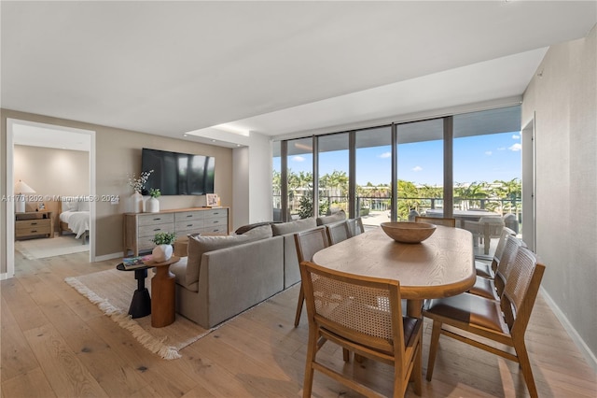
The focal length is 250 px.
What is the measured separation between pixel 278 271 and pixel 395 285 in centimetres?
209

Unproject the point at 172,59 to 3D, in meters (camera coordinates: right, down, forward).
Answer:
(-1.10, -1.21, 2.20)

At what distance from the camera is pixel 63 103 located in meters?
3.21

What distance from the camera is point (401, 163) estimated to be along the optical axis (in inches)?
191

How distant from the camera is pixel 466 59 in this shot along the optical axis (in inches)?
88.0

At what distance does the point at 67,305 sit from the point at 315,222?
288 centimetres

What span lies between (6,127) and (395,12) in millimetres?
4958

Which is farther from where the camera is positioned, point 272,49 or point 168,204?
point 168,204

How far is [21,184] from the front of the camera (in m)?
6.10

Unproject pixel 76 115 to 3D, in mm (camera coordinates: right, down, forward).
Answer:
(-3270, -1227, 3723)

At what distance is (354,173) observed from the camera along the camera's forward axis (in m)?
5.43

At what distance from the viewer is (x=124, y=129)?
4.64 m

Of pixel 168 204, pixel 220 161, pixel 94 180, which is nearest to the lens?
pixel 94 180

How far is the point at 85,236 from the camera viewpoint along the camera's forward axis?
577 cm

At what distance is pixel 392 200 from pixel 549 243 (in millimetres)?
2457

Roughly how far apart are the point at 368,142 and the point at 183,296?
445cm

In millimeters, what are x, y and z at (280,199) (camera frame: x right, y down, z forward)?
(-475, 12, 6613)

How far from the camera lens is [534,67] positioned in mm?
2963

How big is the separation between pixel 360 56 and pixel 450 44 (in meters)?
0.68

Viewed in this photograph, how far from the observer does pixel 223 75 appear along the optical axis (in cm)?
253

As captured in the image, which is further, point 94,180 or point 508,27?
point 94,180

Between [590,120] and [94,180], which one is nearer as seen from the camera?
[590,120]

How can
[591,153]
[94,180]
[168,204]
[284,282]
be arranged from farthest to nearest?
[168,204] → [94,180] → [284,282] → [591,153]
